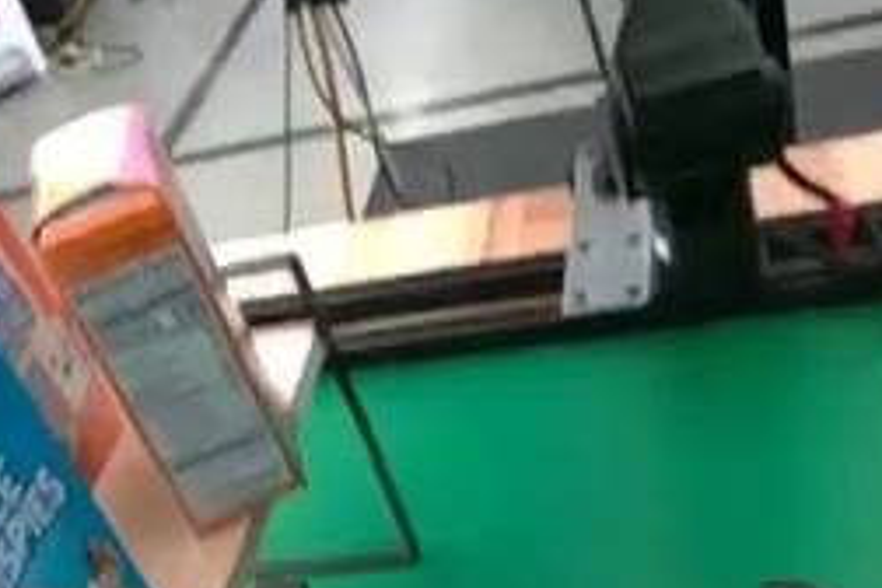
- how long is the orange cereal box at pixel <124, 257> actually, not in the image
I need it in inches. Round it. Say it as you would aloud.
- five inches
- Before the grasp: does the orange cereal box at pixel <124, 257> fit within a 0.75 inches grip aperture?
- nope
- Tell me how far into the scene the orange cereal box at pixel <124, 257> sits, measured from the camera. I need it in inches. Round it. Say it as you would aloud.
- thirteen inches
